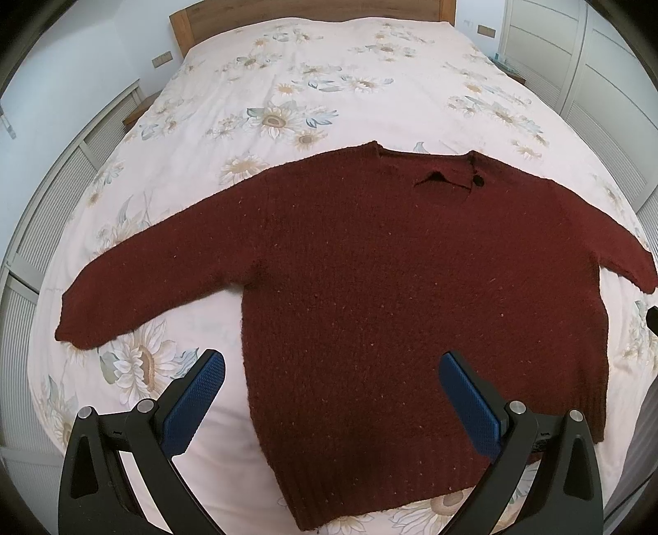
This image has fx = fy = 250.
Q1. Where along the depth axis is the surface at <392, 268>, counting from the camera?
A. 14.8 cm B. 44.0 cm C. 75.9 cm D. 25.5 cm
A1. D

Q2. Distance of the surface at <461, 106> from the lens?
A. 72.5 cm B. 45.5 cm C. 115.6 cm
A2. B

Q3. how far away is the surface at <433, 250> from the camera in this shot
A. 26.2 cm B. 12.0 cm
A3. A

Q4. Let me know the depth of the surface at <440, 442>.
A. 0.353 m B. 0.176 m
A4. B

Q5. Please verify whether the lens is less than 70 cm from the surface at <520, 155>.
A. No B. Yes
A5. B

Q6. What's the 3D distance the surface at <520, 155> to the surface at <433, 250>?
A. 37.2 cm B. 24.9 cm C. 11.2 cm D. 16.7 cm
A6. A

